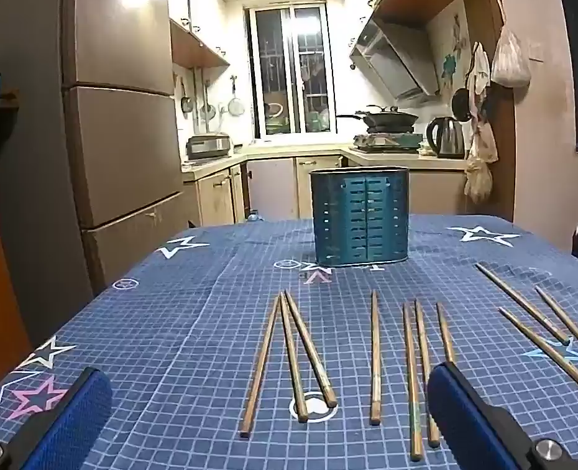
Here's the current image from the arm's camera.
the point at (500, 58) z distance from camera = 119.8 cm
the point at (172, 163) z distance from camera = 123.0 cm
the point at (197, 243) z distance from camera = 74.5 cm
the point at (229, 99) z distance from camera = 336.3 cm
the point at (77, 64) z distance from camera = 71.1 cm
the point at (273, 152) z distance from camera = 308.1 cm
